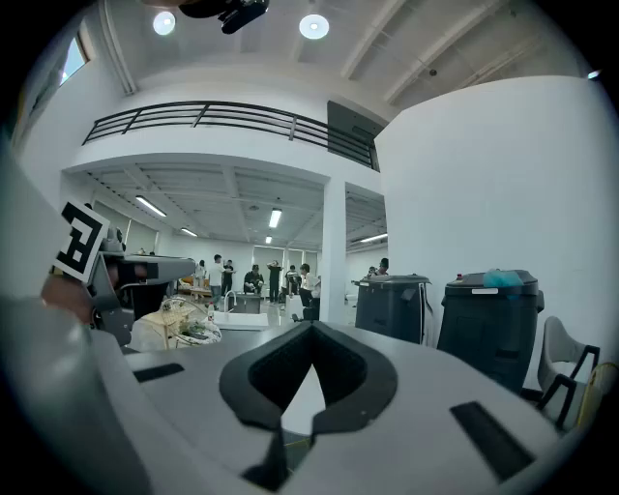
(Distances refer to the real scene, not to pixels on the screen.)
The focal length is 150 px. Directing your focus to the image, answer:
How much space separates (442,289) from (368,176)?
1.891 meters

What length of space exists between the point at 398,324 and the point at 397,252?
1.159m

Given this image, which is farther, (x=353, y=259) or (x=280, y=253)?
(x=353, y=259)

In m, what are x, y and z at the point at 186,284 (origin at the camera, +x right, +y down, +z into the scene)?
(-5.039, 1.440, 4.711)

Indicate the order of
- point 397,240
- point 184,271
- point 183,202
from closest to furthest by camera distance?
point 184,271 < point 397,240 < point 183,202

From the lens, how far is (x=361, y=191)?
214.0cm

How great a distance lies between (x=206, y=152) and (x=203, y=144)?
0.144 m

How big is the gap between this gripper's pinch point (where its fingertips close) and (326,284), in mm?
1614

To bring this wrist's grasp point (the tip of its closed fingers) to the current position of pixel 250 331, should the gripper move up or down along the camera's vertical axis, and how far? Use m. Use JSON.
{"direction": "down", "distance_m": 0.788}

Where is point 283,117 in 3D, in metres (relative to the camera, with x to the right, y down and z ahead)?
(-0.477, -2.220, 1.959)

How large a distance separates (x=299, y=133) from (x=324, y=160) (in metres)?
0.777

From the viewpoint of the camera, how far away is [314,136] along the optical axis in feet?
6.953

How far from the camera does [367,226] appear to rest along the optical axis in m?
4.362

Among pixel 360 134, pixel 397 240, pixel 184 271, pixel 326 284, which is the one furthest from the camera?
pixel 360 134

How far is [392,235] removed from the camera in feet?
6.514

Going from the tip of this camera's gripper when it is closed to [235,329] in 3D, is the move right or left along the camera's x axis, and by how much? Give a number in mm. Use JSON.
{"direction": "left", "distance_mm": 760}

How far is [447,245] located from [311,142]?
2.355 m

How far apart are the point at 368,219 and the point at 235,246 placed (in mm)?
4436

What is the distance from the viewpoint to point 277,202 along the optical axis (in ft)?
9.958

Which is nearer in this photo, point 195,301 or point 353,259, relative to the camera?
point 195,301

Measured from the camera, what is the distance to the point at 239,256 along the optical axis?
15.924ft

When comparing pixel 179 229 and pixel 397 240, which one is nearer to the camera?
pixel 397 240

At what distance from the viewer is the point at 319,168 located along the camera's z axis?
1806 millimetres

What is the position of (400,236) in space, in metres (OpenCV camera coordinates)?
(1.224, -0.171, 1.839)

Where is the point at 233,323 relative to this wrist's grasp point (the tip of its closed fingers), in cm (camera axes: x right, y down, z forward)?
(-78.8, 70.4, 118.0)

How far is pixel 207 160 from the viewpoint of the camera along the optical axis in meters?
1.437

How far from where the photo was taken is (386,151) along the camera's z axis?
6.920ft
